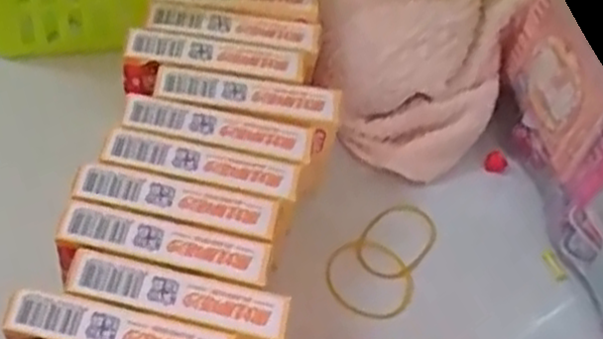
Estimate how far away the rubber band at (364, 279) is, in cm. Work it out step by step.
Endpoints: (325, 279), (413, 279)
Real span ~ 4.5 cm
Span in the image = 413 - 325 = 88 px
Focal length ~ 780 px
Distance from the camera = focal length * real span / span in the image = 780 * 4.5 / 88 = 39.9 cm
